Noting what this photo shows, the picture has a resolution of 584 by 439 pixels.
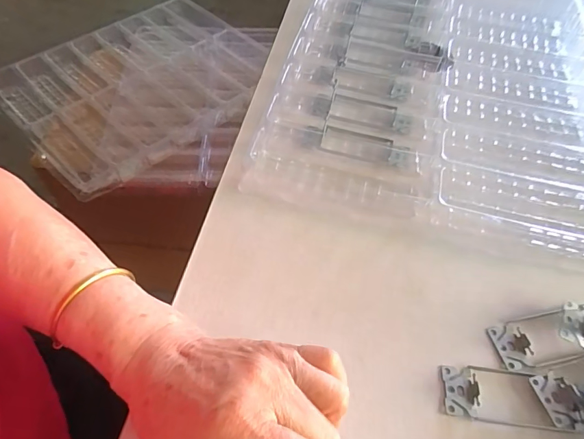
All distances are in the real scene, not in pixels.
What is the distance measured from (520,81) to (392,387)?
38.2 centimetres

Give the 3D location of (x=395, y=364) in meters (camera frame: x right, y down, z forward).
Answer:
(0.075, 0.104, 0.300)

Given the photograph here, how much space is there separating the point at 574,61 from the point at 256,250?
0.43 m

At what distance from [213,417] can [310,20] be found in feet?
1.49

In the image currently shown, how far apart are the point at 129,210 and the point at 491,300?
0.57 meters

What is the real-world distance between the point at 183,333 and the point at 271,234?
12.3cm

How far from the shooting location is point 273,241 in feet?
1.17

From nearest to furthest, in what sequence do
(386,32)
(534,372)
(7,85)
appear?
(534,372) → (386,32) → (7,85)

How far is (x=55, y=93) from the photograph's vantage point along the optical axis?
0.75 m

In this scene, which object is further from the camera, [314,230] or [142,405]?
[314,230]

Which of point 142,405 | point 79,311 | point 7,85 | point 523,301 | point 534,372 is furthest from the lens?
point 7,85

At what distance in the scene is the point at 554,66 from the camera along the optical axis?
0.49 m

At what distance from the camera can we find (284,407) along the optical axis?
22.2 cm

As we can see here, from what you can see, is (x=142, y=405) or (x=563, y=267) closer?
(x=142, y=405)

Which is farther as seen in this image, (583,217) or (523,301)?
(583,217)

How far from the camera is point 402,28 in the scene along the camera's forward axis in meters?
0.53

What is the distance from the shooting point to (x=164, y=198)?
26.83 inches

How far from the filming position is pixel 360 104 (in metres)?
0.45

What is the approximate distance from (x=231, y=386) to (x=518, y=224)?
0.30m

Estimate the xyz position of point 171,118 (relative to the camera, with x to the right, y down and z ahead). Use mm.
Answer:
(-212, -178, 734)

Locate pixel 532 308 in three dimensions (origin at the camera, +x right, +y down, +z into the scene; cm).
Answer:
(18.9, 7.0, 32.8)

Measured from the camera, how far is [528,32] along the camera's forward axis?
53.6 cm

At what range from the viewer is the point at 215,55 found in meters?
0.83
